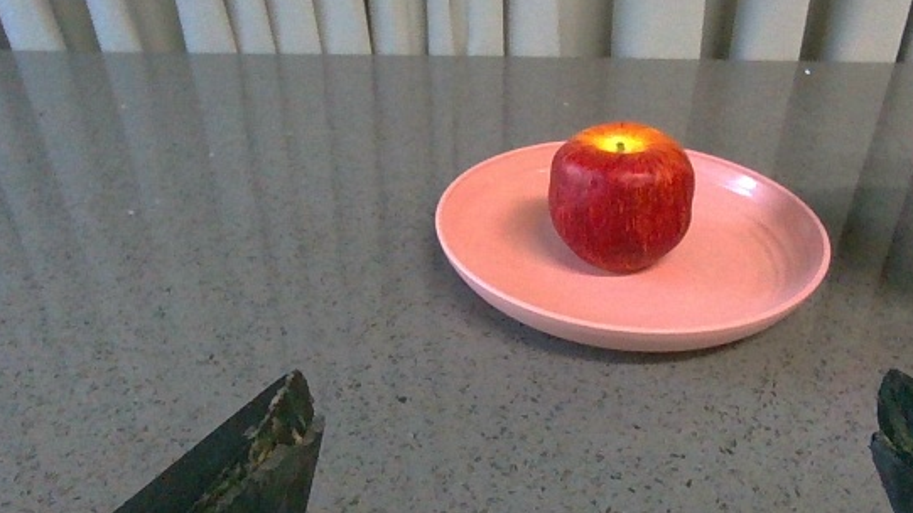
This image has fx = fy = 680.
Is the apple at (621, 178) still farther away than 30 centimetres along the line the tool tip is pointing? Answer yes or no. no
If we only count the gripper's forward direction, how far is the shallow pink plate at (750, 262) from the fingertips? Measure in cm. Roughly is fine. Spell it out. twenty-two centimetres
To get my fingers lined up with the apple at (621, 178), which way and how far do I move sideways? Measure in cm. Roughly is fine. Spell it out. right four centimetres
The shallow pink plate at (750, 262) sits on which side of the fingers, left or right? right
